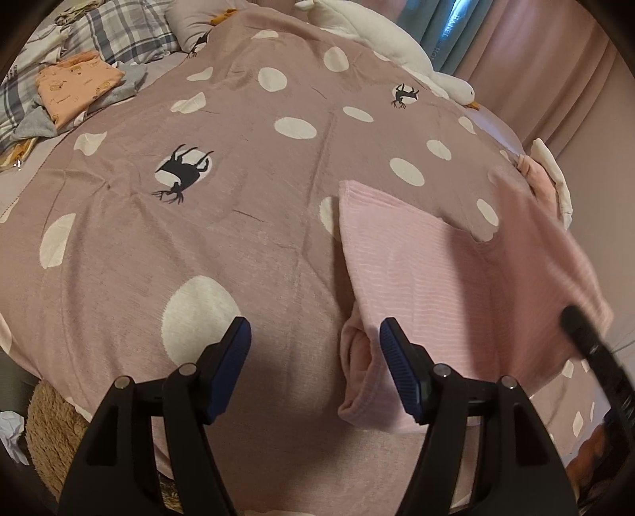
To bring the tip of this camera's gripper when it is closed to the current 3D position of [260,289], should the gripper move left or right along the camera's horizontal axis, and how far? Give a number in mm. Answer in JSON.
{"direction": "left", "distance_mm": 44}

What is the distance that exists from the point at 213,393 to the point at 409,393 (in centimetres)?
6.6

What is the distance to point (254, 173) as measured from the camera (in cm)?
25.8

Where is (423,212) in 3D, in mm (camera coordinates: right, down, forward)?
(129, -58, 276)

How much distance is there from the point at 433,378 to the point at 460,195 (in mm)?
424

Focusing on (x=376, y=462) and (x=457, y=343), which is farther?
(x=457, y=343)

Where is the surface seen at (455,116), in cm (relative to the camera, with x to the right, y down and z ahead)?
(37.5, -39.5, 50.8)

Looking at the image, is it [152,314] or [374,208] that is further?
[374,208]

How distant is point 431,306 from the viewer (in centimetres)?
20.8

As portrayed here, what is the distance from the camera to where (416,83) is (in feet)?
1.661

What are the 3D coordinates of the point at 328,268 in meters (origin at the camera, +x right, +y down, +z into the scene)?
(0.008, 0.007, 0.214)

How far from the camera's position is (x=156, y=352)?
0.132 m

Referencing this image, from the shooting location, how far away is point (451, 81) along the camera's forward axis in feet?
2.297

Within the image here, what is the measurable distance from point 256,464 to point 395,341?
0.123m

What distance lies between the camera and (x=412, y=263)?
0.227m

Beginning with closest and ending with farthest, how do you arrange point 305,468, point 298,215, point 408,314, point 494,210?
point 305,468
point 408,314
point 298,215
point 494,210

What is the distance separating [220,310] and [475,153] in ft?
2.180

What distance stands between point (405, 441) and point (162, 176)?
0.344m

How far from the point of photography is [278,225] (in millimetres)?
224

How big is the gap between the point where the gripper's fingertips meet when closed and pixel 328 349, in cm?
5.3

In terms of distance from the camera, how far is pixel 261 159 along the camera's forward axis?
0.900 feet

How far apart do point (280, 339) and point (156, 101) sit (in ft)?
1.511

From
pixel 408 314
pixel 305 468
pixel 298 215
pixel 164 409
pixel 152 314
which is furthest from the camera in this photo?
pixel 298 215

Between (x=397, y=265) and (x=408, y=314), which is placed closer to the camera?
(x=408, y=314)

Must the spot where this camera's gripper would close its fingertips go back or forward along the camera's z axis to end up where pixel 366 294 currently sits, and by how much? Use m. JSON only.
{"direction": "forward", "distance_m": 0.037}

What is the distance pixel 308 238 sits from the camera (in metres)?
0.226

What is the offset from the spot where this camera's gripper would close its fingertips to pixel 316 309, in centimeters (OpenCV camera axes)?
(-0.2, 0.4, 5.8)
